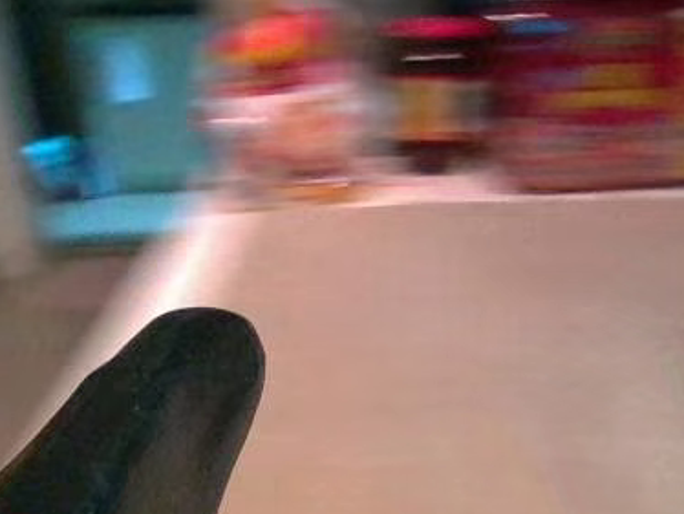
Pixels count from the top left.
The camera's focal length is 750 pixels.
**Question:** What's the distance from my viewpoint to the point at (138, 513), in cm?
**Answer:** 6.9

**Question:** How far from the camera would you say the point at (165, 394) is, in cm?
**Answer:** 7.7

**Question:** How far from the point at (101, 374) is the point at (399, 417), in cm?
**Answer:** 20.0

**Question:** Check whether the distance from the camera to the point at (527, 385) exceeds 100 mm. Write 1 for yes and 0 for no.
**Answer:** 1

